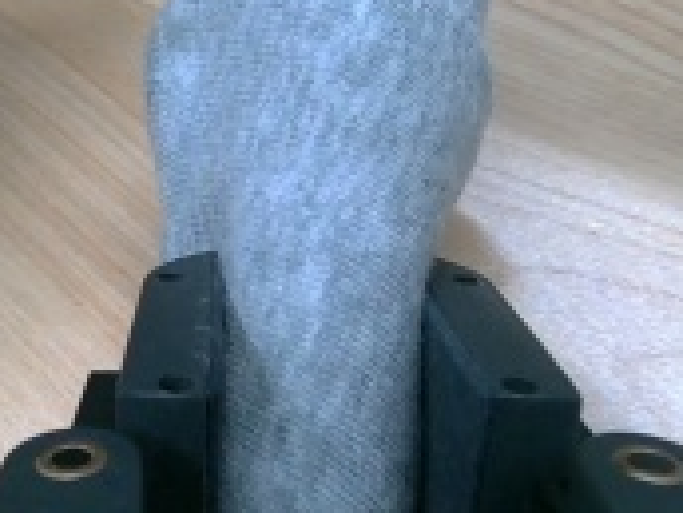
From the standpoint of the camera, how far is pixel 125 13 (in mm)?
182

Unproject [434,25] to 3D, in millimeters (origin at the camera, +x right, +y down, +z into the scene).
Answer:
(9, -23, 91)

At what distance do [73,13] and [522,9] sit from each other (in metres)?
0.10

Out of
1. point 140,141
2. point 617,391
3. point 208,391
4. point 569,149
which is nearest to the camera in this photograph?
point 208,391

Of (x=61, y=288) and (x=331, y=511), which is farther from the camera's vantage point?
(x=61, y=288)

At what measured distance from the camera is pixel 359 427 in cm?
8.2

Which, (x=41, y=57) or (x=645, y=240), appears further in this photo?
(x=41, y=57)

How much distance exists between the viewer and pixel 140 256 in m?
0.14

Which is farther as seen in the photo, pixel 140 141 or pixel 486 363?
pixel 140 141

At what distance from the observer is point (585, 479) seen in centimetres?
6.9

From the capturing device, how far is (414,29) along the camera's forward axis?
0.09m

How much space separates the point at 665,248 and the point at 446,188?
47 mm

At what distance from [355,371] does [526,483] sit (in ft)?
0.06

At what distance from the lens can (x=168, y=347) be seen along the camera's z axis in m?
0.08

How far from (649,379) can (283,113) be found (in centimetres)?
6.1

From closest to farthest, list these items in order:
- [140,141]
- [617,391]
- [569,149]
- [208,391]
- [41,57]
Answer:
[208,391]
[617,391]
[569,149]
[140,141]
[41,57]

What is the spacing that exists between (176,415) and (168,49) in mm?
53

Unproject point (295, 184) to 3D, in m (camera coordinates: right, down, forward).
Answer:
(-0.005, -0.007, 0.087)

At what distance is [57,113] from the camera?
170mm

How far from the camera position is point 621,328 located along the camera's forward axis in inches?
4.77

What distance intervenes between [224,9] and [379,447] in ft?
0.17

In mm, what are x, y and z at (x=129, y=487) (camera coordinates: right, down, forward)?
(-16, 17, 63)

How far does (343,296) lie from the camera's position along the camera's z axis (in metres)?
0.08
